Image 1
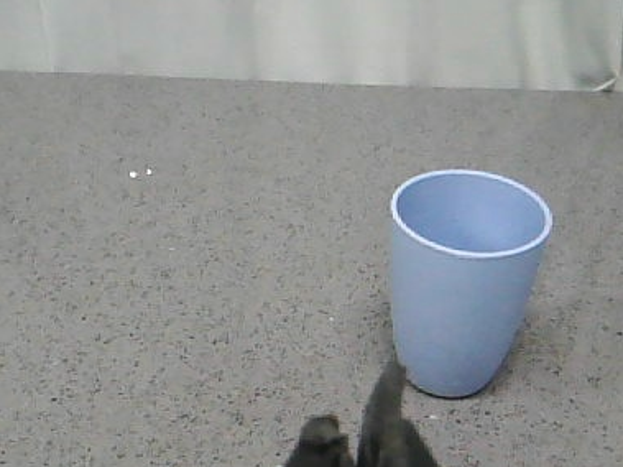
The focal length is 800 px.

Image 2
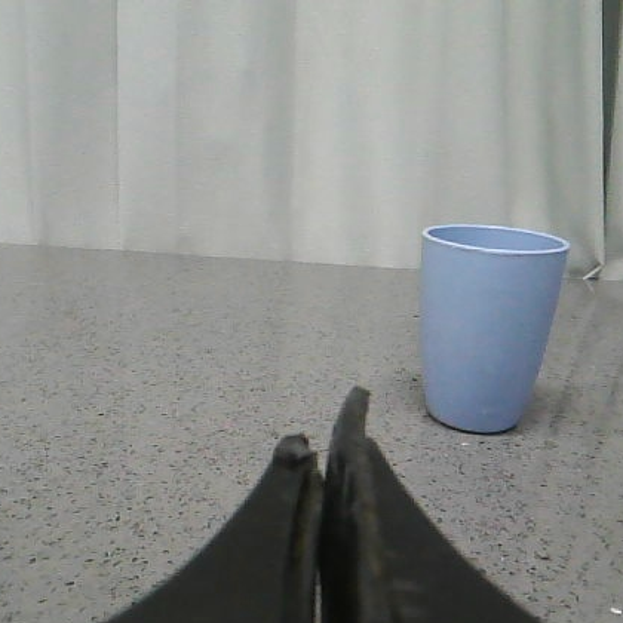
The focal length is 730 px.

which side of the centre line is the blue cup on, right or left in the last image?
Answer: right
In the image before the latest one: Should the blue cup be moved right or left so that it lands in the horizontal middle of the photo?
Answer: left
